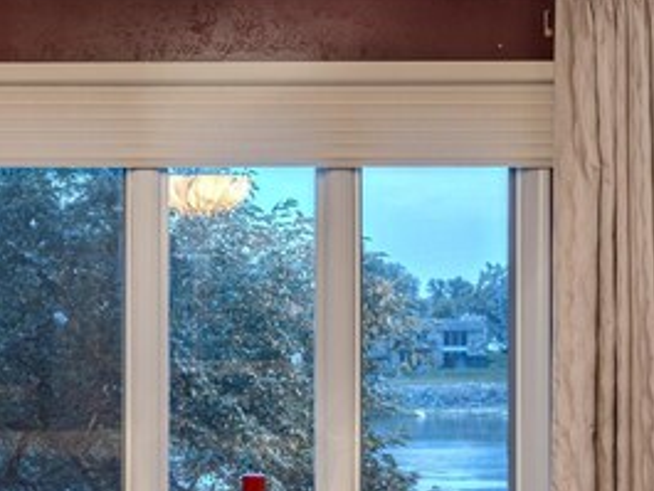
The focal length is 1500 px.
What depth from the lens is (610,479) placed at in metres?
4.74

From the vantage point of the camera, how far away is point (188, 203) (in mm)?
4950

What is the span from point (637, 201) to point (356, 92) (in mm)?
955

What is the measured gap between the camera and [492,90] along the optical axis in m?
4.89

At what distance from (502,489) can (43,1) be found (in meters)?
2.21

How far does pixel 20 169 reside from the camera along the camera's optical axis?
4.91 meters

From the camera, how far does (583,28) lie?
4831 millimetres

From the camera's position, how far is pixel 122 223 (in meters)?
4.94

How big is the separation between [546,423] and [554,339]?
0.29 metres

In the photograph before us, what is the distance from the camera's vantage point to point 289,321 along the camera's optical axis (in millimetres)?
4984

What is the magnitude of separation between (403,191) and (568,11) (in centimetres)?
78

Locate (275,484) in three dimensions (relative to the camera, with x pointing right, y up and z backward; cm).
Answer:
(-17, -80, -495)

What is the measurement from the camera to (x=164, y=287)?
16.1ft

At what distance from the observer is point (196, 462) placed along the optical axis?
4.93m

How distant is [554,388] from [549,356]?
0.17m

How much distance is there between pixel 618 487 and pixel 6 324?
205cm

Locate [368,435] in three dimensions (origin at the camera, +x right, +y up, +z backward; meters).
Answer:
(0.14, -0.63, -4.99)

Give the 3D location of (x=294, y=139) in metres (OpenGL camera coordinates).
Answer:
(-0.10, 0.34, -4.85)
